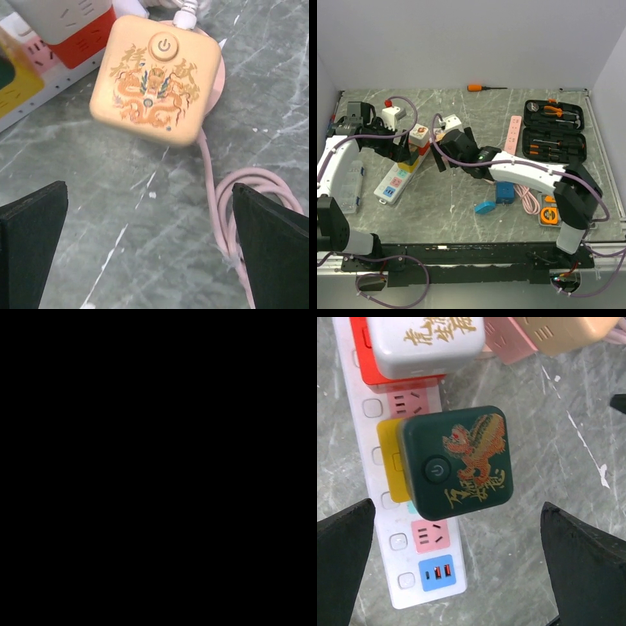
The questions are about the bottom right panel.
The green plug at pixel x=458, y=462 lies at roughly 14.6 centimetres from the camera.
To be in line with the white power strip at pixel x=401, y=565, the fingertips should slide 6.0 centimetres to the left.
The arm's lateral step to align the jaws with the white-and-red plug at pixel x=418, y=346 is 1.8 centimetres to the left.
From where the picture was taken, the white power strip at pixel x=401, y=565 is about 27.1 centimetres away.
